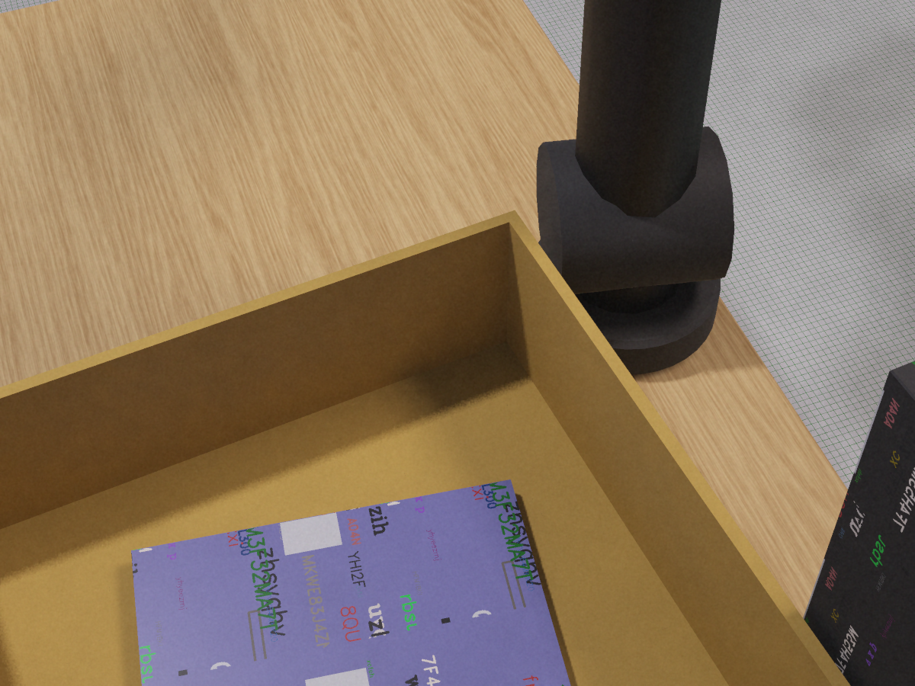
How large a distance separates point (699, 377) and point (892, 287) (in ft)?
3.123

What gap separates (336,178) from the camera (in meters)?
1.098

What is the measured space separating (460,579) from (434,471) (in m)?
0.092

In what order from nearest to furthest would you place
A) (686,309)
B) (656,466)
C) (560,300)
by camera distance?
(656,466), (560,300), (686,309)

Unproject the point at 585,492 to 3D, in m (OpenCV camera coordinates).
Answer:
(0.082, 0.095, 0.905)

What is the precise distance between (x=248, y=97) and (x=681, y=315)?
42.1 cm

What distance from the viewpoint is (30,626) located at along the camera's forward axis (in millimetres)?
849

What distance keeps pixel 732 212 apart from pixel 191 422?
0.366 meters

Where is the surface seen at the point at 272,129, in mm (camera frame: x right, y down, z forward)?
(-148, -171, 1136)

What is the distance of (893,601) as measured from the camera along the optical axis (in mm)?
638

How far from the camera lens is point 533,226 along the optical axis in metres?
1.062

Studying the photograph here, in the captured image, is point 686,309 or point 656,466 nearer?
point 656,466

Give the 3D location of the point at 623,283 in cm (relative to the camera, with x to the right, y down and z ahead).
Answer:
(10.7, -3.8, 92.2)

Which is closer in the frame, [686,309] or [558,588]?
[558,588]

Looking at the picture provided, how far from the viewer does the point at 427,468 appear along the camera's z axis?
0.918m

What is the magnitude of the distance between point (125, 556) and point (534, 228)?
386mm

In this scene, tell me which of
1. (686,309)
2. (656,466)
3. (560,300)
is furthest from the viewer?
(686,309)

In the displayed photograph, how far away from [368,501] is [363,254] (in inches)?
8.60

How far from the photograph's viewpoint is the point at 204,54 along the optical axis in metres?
1.197

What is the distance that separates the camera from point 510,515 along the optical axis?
87.7cm

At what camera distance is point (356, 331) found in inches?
35.74

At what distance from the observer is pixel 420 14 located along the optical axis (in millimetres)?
1228

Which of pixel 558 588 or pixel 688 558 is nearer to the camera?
pixel 688 558
